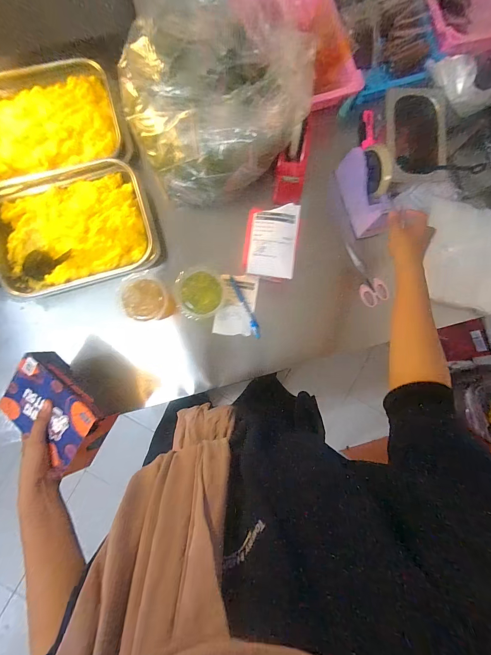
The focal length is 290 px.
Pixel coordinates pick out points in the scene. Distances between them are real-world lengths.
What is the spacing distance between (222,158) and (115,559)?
1.769ft

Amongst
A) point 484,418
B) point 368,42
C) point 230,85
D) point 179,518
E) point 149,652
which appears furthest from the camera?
point 484,418

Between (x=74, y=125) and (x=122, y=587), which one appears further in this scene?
(x=74, y=125)

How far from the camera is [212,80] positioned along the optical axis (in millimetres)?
500

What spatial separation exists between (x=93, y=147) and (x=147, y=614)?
25.86 inches

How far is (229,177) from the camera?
528mm

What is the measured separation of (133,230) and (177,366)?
0.566 meters

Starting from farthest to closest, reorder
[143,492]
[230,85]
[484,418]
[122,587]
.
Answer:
1. [484,418]
2. [230,85]
3. [143,492]
4. [122,587]

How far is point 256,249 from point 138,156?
312 mm

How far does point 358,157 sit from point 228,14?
12.50 inches

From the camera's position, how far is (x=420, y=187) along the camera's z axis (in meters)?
0.585

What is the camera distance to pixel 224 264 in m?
0.688

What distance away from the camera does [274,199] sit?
59.4 cm

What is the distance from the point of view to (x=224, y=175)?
1.724ft

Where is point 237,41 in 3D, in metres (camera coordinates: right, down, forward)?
(-0.014, -0.486, 0.494)

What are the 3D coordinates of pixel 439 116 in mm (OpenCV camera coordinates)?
(352, -382, 526)

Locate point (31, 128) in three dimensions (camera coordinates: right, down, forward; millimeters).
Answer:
(-380, -353, 517)

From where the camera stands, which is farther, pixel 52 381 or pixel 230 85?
pixel 230 85

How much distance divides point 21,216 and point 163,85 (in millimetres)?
345

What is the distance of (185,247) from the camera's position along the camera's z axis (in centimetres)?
66.5

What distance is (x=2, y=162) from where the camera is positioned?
52.4cm

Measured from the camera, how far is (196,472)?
0.280 meters

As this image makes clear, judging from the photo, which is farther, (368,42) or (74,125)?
(368,42)
